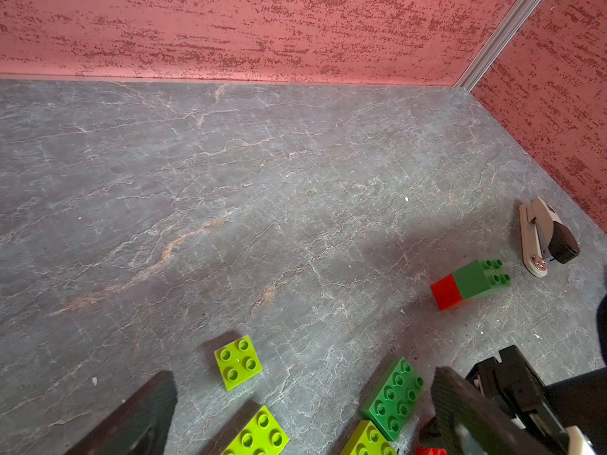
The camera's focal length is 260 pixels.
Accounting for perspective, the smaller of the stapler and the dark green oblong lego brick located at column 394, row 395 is the dark green oblong lego brick.
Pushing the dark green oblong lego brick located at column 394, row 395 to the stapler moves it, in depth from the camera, farther
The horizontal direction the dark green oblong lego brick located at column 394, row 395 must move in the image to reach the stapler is right.
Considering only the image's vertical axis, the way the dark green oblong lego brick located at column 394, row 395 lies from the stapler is down.
